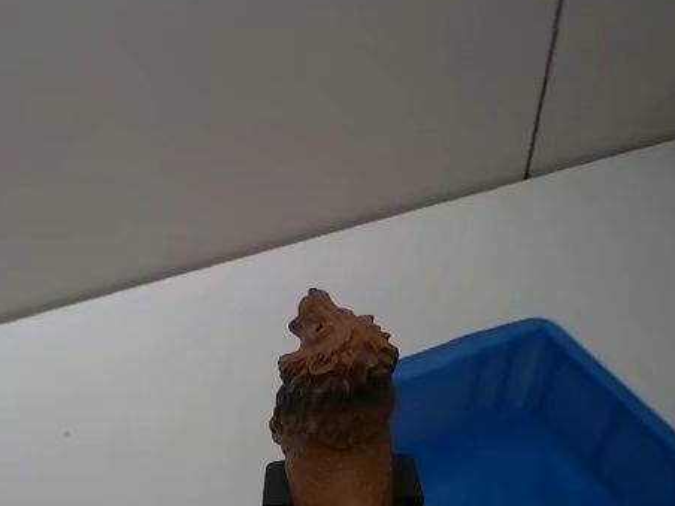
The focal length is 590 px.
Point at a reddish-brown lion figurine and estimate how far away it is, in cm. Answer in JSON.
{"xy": [333, 396], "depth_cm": 15.3}
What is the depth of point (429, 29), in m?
0.488
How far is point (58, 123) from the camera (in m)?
0.401
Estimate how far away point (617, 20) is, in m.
0.570
